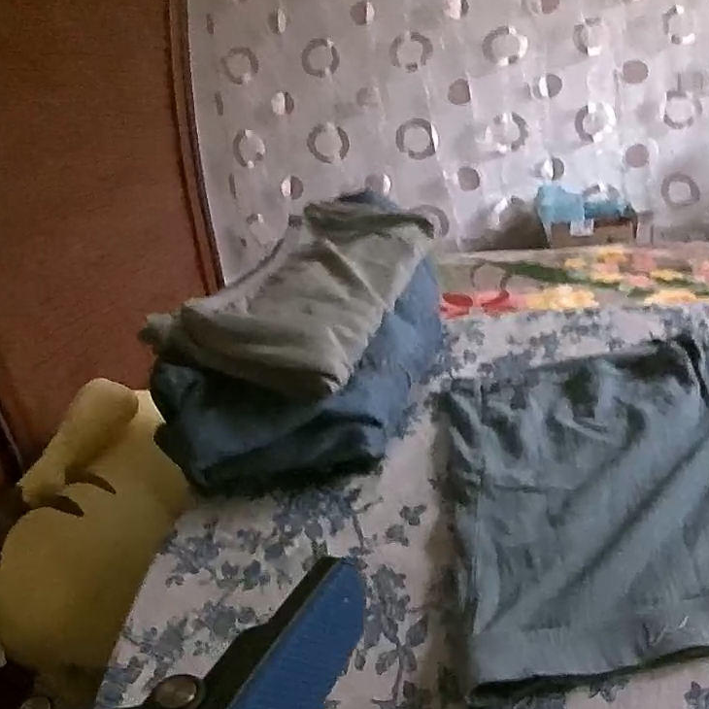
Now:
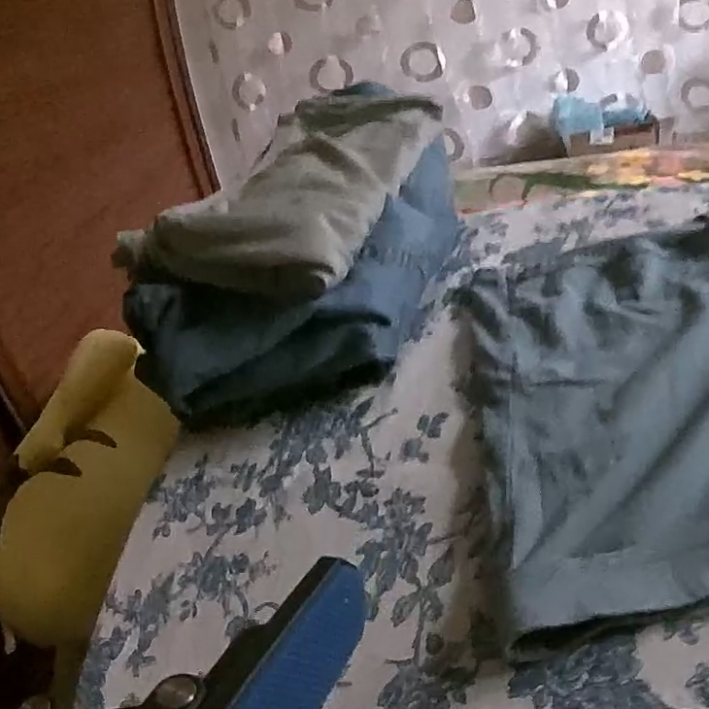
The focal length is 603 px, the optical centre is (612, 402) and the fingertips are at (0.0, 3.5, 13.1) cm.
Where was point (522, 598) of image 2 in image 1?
[480, 659]
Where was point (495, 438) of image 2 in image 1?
[465, 531]
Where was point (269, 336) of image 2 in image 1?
[281, 427]
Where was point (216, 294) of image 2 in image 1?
[235, 384]
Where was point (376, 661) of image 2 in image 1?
[362, 701]
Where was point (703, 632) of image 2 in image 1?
[619, 694]
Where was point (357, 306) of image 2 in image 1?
[356, 410]
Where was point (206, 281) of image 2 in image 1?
[226, 371]
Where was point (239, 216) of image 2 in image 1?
[258, 318]
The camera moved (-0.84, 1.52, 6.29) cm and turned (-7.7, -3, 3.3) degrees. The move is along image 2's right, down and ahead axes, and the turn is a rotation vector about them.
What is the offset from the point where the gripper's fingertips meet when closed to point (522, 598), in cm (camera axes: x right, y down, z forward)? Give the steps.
Same point in image 1: (480, 659)
Lens distortion: too large to triangulate
Depth ≈ 19.2 cm
Right of the camera ≈ -3.0 cm
Down from the camera ≈ 6.6 cm
From the fingertips = (right, down, depth) - fingertips = (-3.0, 6.6, 19.2) - (0.0, 3.5, 13.1) = (-3.0, 3.1, 6.1) cm
If I closed now, would that point be between the fingertips? no
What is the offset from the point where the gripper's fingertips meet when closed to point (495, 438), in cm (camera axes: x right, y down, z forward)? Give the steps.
Same point in image 1: (465, 531)
Lens distortion: too large to triangulate
Depth ≈ 26.4 cm
Right of the camera = (x - centre x) * depth / focal length = (495 - 612) * 26.4 / 603 = -5.1 cm
Down from the camera = (y - centre y) * depth / focal length = (438 - 402) * 26.4 / 603 = 1.6 cm
From the fingertips = (right, down, depth) - fingertips = (-5.1, 1.6, 26.4) - (0.0, 3.5, 13.1) = (-5.1, -1.9, 13.3) cm
If I closed now, would that point be between the fingertips? no
